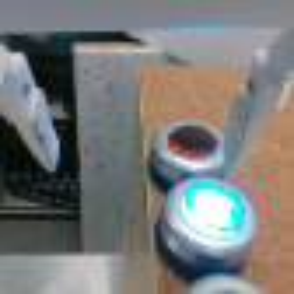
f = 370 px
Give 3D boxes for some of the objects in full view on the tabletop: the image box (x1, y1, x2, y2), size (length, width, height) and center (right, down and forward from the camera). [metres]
- round silver push light: [158, 178, 259, 273], [0.063, 0.058, 0.044], [0.041, 0.060, 0.262] m

